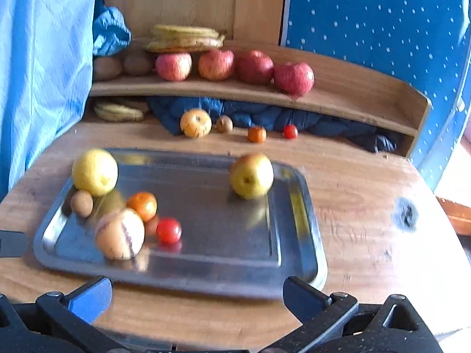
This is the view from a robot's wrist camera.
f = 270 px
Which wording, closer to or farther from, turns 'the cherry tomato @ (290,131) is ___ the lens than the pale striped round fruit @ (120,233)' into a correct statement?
farther from

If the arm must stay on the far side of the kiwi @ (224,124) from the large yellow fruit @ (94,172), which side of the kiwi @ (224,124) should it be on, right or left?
right

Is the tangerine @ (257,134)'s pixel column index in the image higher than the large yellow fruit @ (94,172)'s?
yes

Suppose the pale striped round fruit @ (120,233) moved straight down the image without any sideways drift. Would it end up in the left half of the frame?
yes

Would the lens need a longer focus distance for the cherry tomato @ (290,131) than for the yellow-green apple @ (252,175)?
yes

